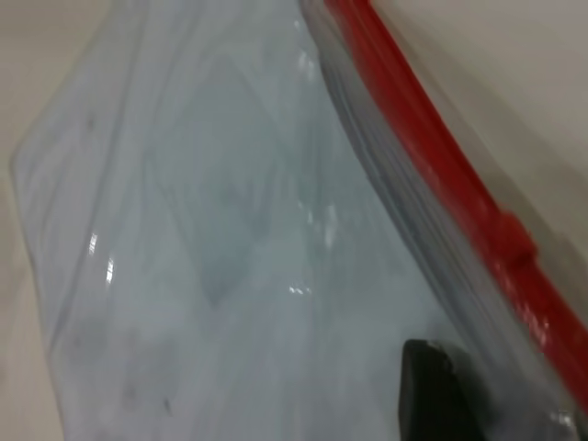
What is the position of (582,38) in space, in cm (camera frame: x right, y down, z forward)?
(7.7, -5.0, 14.9)

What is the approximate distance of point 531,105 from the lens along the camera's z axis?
0.15 metres

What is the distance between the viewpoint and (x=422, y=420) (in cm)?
8.6

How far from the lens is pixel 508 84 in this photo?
158 millimetres

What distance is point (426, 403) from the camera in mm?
92

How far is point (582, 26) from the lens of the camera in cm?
14.9

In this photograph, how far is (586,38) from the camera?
5.83 inches

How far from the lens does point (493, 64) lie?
16.2 cm

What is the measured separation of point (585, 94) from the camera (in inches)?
5.73

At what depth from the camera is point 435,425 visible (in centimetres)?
8.4
